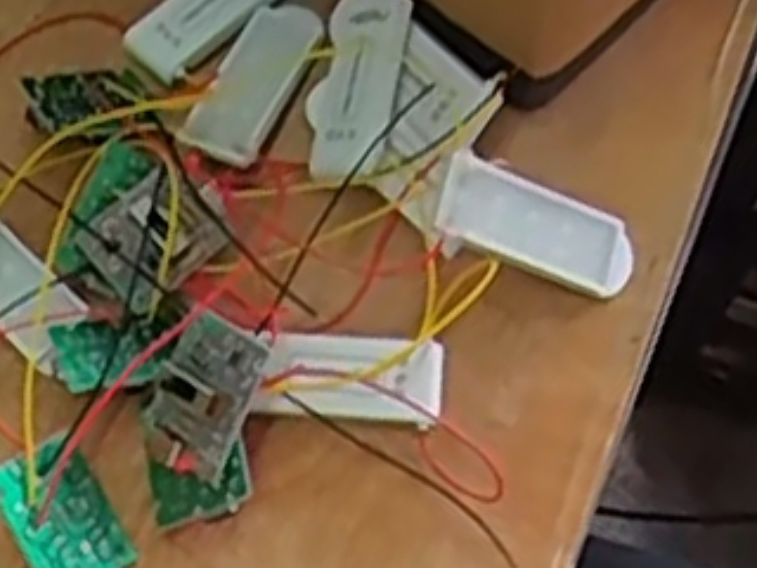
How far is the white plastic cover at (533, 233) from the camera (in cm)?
36.4
